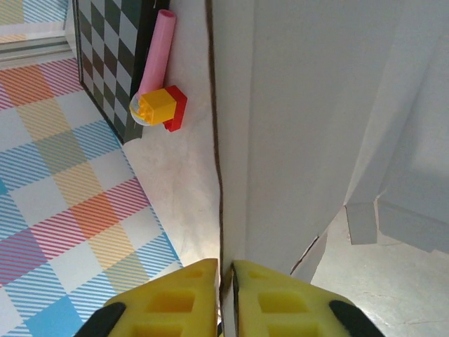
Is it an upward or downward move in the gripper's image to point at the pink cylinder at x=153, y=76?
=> up
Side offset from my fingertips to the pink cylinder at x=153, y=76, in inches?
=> 3.9 inches left
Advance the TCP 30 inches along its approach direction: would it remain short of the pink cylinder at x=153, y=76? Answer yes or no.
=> no
